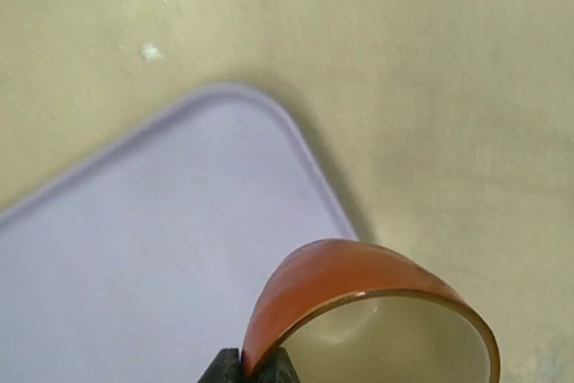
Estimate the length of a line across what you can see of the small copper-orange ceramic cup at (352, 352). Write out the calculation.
Physical size ≈ 6.3 cm
Edge pixels: (244, 339), (500, 372)
Size in the image = √((500 − 244)² + (372 − 339)²) = 258 px
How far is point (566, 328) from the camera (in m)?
0.26
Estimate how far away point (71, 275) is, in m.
0.28
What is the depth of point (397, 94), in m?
0.23
